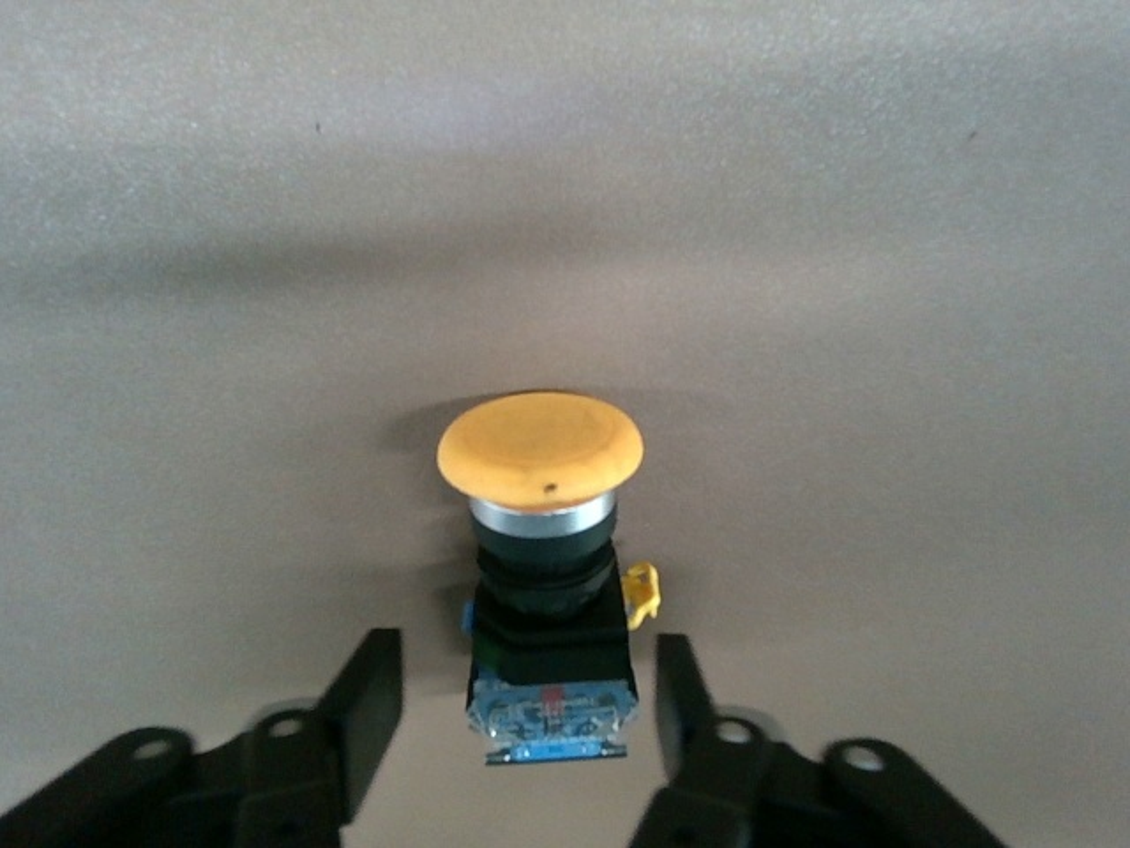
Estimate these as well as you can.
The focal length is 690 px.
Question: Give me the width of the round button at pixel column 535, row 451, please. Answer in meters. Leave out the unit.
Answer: 0.037

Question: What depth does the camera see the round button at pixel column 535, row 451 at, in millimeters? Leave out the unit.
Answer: 122

